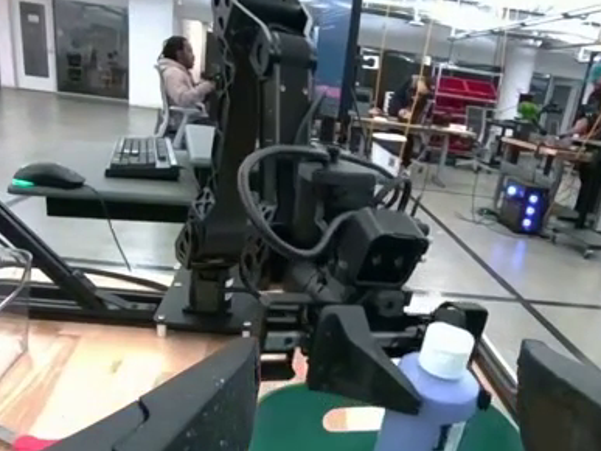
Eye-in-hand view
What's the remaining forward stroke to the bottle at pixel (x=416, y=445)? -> Estimated 6in.
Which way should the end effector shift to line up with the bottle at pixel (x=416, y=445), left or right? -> It's right for the bottle at pixel (x=416, y=445).
